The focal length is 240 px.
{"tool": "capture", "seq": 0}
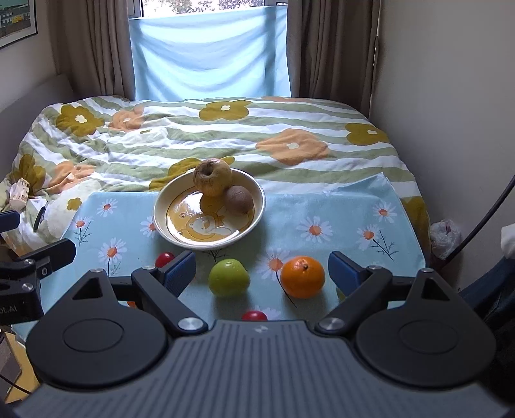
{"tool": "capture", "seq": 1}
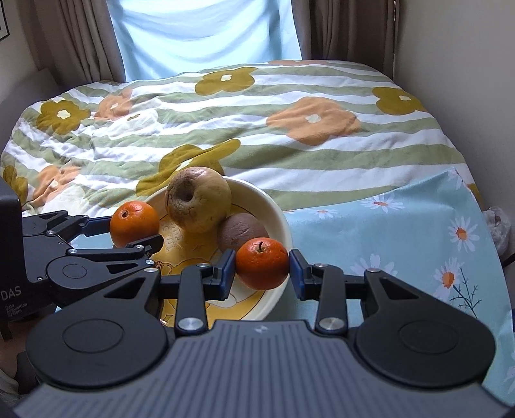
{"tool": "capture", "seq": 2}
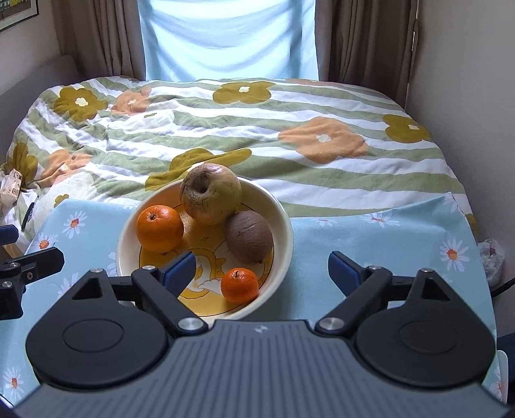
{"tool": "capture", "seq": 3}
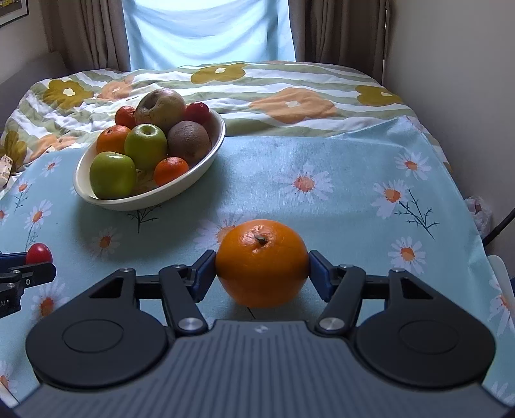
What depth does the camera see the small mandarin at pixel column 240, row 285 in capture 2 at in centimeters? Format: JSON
{"estimate_cm": 20.7}

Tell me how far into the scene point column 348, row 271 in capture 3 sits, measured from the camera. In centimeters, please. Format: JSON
{"estimate_cm": 9.0}

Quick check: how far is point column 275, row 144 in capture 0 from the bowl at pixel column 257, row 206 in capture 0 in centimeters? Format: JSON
{"estimate_cm": 57.2}

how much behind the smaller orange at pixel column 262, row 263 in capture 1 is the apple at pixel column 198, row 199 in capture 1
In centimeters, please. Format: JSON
{"estimate_cm": 10.4}

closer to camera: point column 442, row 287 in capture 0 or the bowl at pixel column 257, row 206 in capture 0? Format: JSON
{"estimate": "point column 442, row 287 in capture 0"}

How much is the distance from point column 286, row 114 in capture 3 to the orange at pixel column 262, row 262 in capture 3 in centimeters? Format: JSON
{"estimate_cm": 63.2}

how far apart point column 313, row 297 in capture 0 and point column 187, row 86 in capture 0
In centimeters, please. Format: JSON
{"estimate_cm": 161.5}

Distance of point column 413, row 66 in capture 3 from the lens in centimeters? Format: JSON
{"estimate_cm": 81.6}

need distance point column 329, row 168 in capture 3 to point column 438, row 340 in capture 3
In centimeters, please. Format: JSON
{"estimate_cm": 23.4}

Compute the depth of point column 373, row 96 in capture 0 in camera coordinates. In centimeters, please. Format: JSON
{"estimate_cm": 129.4}

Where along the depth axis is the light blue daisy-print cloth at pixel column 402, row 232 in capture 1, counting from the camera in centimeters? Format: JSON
{"estimate_cm": 24.6}

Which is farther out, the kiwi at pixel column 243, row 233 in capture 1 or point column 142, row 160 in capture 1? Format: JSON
{"estimate": "point column 142, row 160 in capture 1"}

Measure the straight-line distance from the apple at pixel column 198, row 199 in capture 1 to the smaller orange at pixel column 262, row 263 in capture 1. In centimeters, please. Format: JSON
{"estimate_cm": 12.5}

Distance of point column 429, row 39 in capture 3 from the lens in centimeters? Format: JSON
{"estimate_cm": 63.6}

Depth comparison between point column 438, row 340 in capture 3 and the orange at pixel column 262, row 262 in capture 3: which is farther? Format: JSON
{"estimate": "orange at pixel column 262, row 262 in capture 3"}

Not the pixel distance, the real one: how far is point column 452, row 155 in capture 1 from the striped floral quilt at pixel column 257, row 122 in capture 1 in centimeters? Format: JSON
{"estimate_cm": 59.9}

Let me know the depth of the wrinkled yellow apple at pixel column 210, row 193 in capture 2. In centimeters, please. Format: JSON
{"estimate_cm": 25.0}

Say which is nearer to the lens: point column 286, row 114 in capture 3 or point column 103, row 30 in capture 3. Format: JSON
{"estimate": "point column 286, row 114 in capture 3"}

